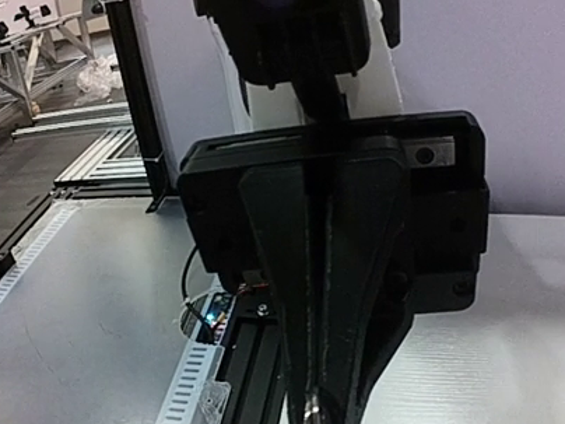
<question>Say the depth of the surface at column 80, row 412.
1: 18.4 in
2: 4.0 in
3: 8.6 in</question>
<answer>1</answer>
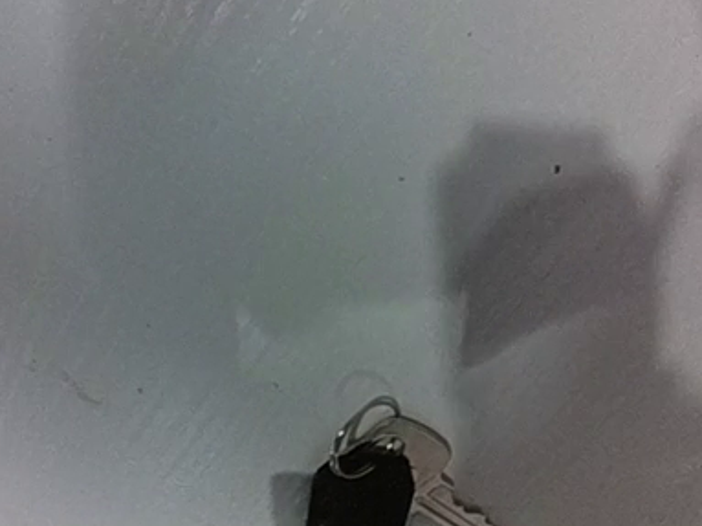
<question>Say the depth of the surface at column 83, row 438.
1: 8.2 in
2: 4.7 in
3: 14.3 in</question>
<answer>2</answer>
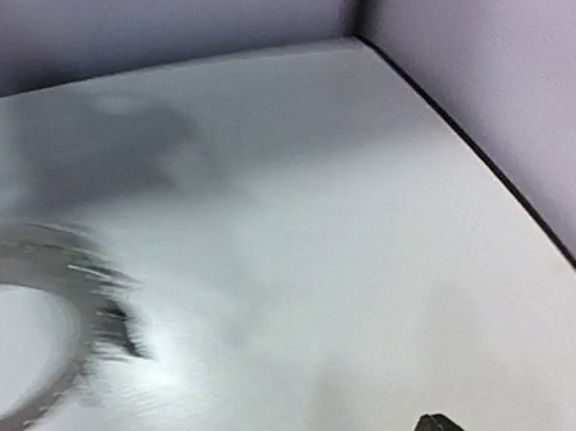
<question>Say the depth of the surface at column 356, row 198.
1: 13.1 in
2: 22.6 in
3: 7.6 in</question>
<answer>2</answer>
